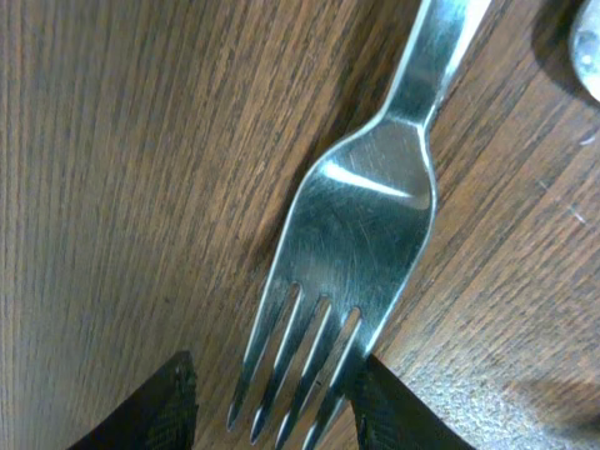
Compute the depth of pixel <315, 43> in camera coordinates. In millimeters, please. 68 mm
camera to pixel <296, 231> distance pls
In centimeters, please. 8.2 cm
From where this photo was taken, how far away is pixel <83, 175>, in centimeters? 9.2 cm
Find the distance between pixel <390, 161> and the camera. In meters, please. 0.071 m
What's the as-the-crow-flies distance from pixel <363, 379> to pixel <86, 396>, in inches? 4.0 in
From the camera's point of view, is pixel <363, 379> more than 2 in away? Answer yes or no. Yes
